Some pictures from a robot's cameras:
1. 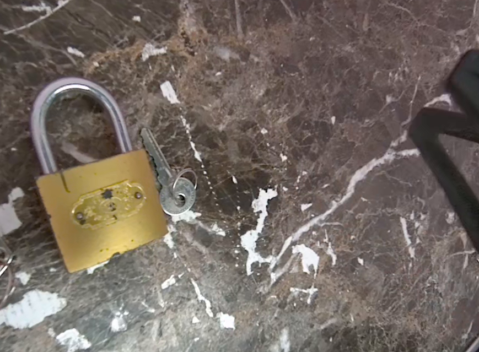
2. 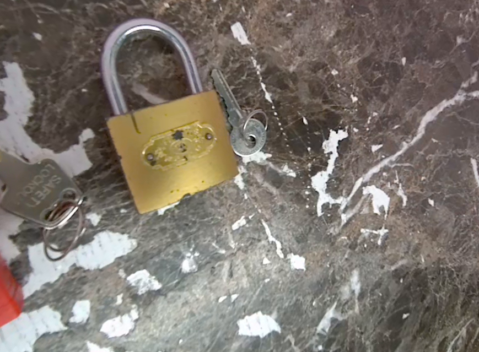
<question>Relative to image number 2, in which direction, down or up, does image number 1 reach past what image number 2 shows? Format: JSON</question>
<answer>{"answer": "up"}</answer>
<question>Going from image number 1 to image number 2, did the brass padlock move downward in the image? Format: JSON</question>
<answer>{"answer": "no"}</answer>
